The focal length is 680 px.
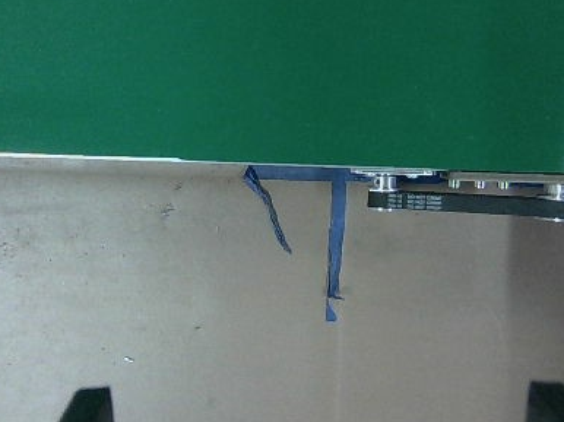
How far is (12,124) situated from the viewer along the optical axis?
396mm

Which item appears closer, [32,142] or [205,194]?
[32,142]

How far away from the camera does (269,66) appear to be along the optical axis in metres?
0.392

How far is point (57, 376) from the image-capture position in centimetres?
48.6

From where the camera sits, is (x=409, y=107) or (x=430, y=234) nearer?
(x=409, y=107)

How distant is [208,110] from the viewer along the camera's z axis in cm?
39.5

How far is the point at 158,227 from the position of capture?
0.475m

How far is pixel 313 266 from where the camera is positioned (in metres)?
0.477

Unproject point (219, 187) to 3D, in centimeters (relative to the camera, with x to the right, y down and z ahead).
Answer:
(-4.3, -1.6, 47.2)

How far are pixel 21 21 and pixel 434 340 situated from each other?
341 millimetres

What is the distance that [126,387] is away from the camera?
487 millimetres

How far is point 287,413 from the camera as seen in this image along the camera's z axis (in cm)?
48.7

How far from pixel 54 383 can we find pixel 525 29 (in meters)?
0.389

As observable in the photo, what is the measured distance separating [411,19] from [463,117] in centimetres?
6.4

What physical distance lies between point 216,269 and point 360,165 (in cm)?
13.9

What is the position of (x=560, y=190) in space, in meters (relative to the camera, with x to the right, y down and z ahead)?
(0.161, -0.012, 0.397)

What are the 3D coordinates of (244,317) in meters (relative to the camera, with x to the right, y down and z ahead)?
(-0.026, 0.074, 0.481)

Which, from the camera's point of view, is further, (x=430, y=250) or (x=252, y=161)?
(x=430, y=250)

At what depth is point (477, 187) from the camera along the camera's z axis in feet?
1.325

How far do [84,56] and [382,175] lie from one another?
0.191 meters

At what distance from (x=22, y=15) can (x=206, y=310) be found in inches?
9.00
